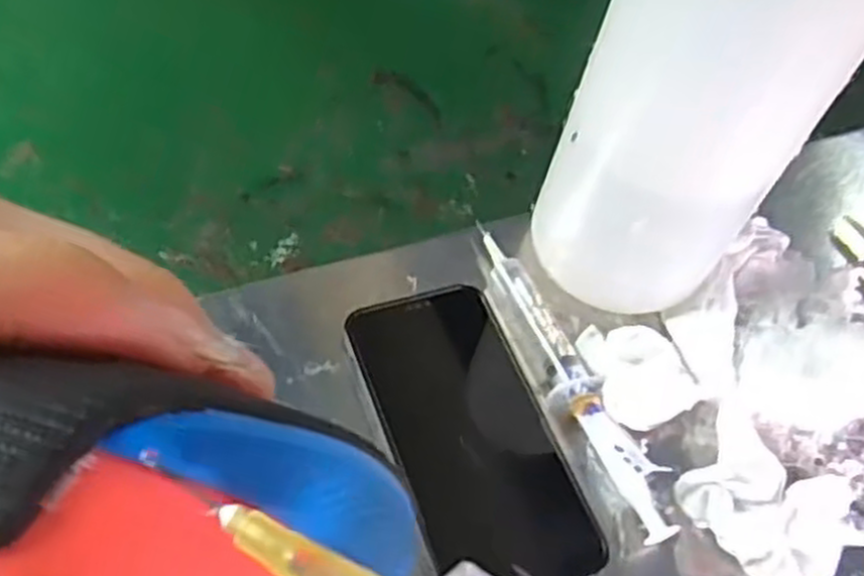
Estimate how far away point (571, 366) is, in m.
0.36
